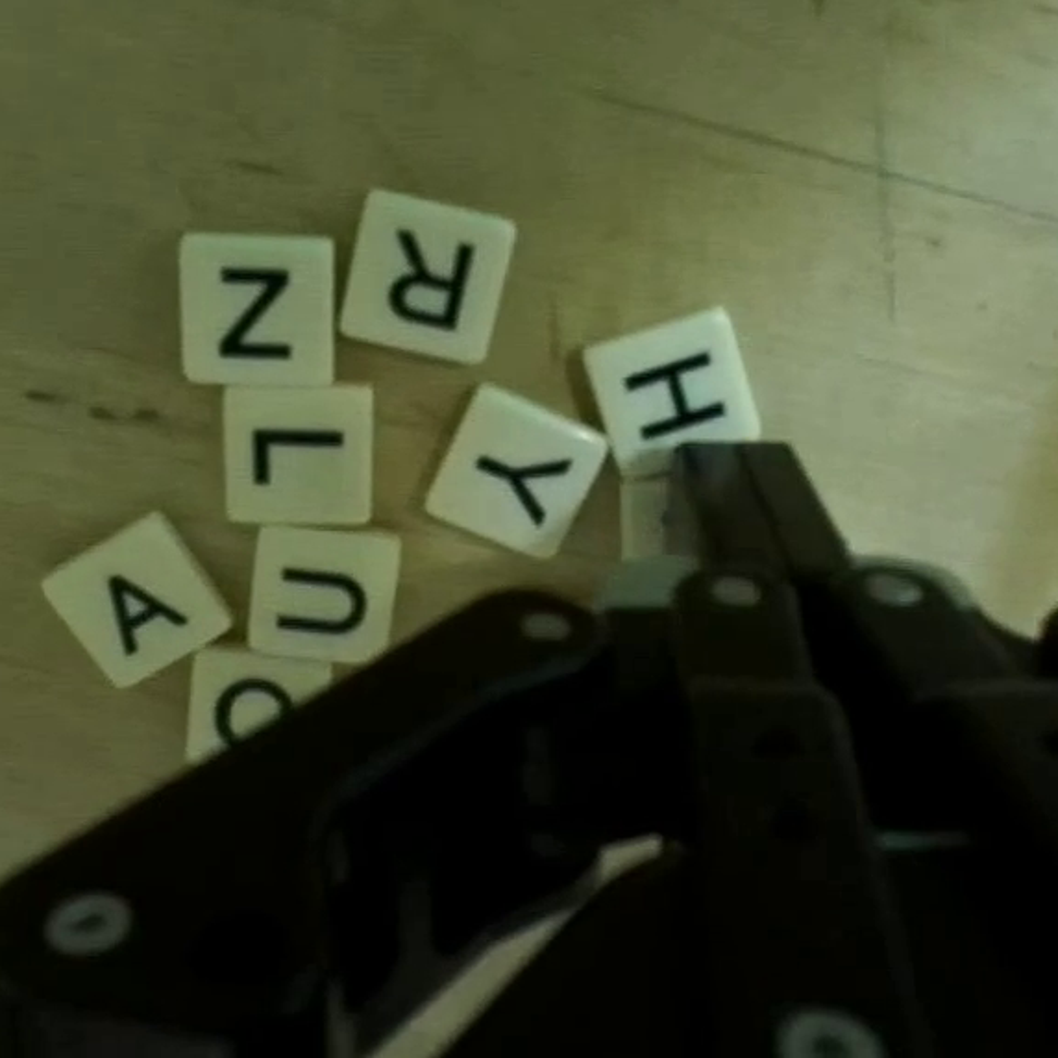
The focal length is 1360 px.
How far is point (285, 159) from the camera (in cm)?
16.6
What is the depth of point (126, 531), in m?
0.176
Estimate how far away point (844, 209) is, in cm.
16.9
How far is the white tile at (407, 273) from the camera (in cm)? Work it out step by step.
Physical span ≈ 1.9 cm
Opposite edges: (351, 261), (501, 294)
Apparent span = √((501 - 351)² + (294 - 261)²) = 154 px
Depth = focal length · physical span / apparent span = 1360 · 1.9 / 154 = 16.8 cm
